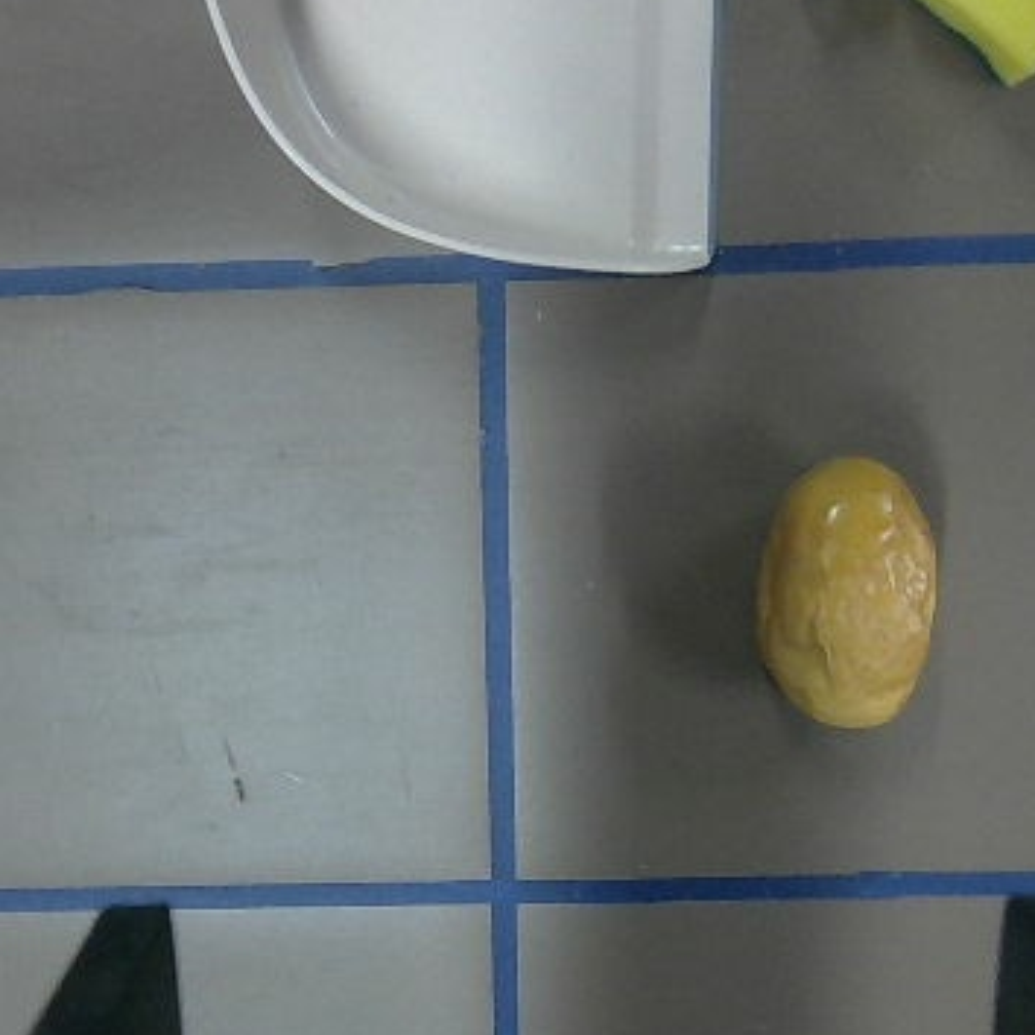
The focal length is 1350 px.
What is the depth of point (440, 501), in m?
0.50
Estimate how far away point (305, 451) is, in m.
0.50
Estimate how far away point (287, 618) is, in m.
0.51
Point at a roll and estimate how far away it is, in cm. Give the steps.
Position in the image: (849, 592)
Endpoints: (846, 457), (846, 729)
Size in pixels = 729 - 457 = 272 px
True size ≈ 9.2 cm
Depth = focal length * true size / size in pixels = 1350 * 9.2 / 272 = 45.7 cm
